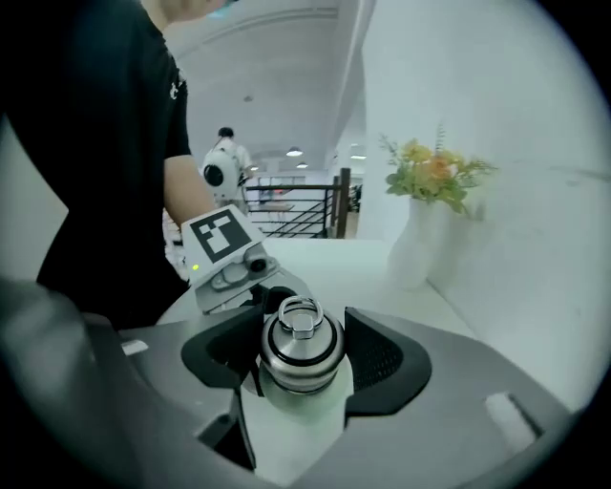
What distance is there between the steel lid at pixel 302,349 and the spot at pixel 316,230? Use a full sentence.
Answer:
The segment joining the steel lid at pixel 302,349 and the spot at pixel 316,230 has a length of 2.58 m.
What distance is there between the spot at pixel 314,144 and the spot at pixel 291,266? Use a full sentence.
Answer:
The segment joining the spot at pixel 314,144 and the spot at pixel 291,266 has a length of 4.47 m.
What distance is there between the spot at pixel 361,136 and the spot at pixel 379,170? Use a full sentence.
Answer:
The segment joining the spot at pixel 361,136 and the spot at pixel 379,170 has a length of 3.72 m.
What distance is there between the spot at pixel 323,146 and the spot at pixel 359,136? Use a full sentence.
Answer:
The segment joining the spot at pixel 323,146 and the spot at pixel 359,136 has a length of 1.11 m.
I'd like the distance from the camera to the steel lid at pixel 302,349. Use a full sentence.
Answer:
The distance between the lens and the steel lid at pixel 302,349 is 0.07 m.
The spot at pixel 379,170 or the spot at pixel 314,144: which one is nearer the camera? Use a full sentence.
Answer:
Of the spot at pixel 379,170 and the spot at pixel 314,144, the one in front from the camera's view is the spot at pixel 379,170.
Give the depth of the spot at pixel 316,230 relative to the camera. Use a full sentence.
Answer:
The spot at pixel 316,230 sits 2.62 m from the camera.
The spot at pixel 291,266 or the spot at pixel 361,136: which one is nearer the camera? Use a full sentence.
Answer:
Out of the spot at pixel 291,266 and the spot at pixel 361,136, closest to the camera is the spot at pixel 291,266.
